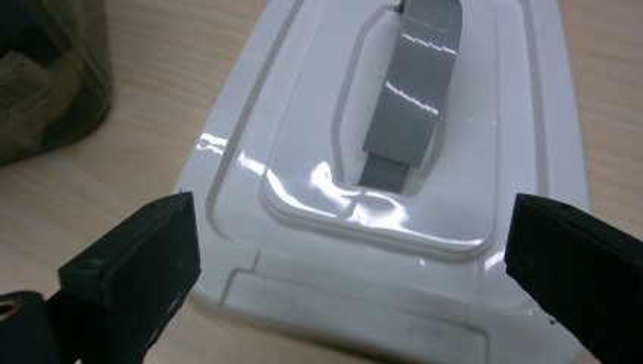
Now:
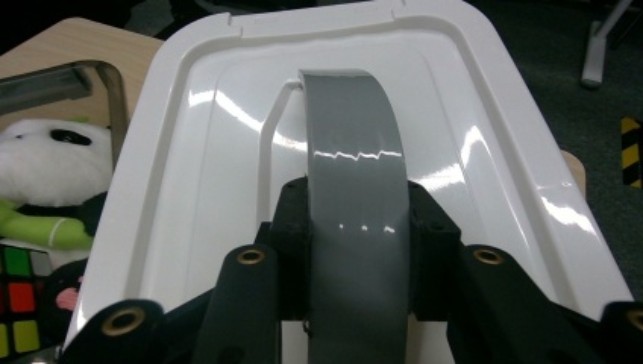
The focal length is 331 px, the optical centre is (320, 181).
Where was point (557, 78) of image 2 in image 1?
out of view
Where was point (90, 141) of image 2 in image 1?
out of view
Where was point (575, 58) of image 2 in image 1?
out of view
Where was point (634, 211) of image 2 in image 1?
out of view
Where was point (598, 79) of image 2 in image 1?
out of view
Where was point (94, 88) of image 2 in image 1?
out of view
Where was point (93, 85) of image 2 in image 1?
out of view
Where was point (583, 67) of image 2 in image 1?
out of view
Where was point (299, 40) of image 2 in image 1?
out of view
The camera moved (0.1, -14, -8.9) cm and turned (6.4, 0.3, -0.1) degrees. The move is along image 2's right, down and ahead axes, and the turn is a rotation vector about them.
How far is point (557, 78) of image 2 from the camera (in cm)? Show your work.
Same point in image 1: out of view, so can't triangulate
Estimated depth ≈ 142.3 cm
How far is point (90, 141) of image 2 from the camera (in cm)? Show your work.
Same point in image 1: out of view, so can't triangulate
Estimated depth ≈ 26.1 cm
